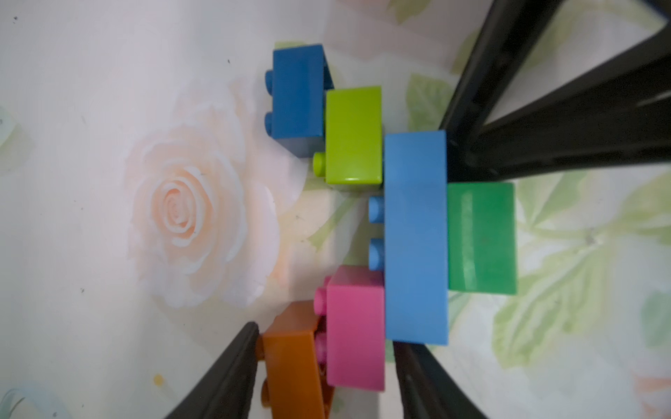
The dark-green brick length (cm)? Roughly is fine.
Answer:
It comes to about 3 centimeters.
